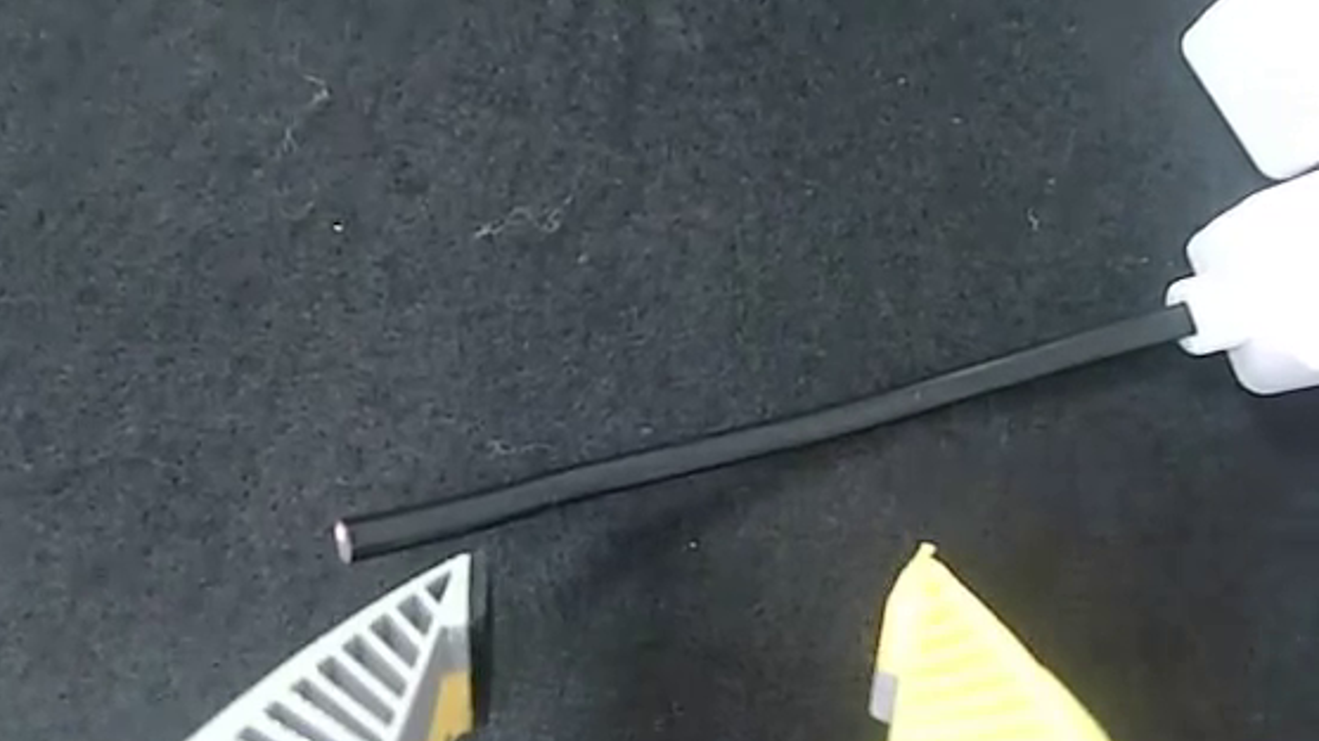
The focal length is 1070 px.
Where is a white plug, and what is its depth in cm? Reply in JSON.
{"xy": [1249, 294], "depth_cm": 15.5}
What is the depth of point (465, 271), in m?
0.169
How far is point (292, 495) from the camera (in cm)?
16.3
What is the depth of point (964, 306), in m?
0.167
